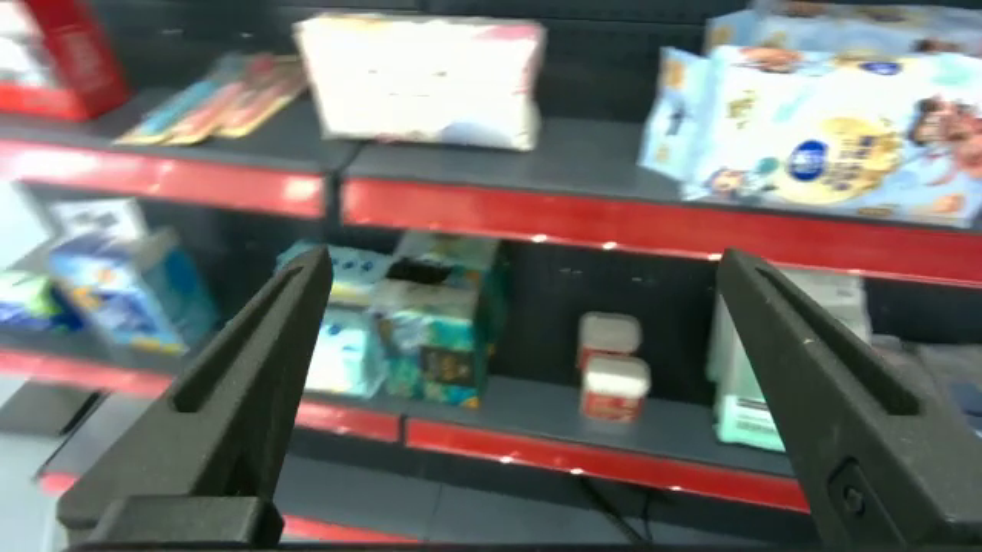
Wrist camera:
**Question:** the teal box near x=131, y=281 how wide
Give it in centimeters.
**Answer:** 16.4 cm

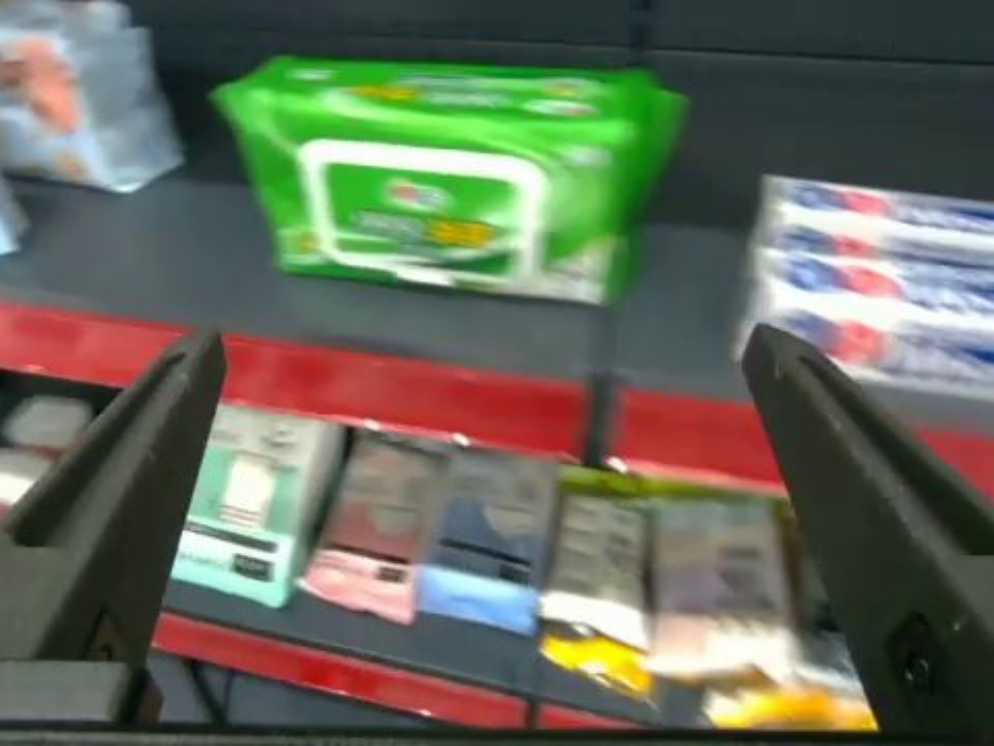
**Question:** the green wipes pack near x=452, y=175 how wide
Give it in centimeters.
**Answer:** 10.8 cm

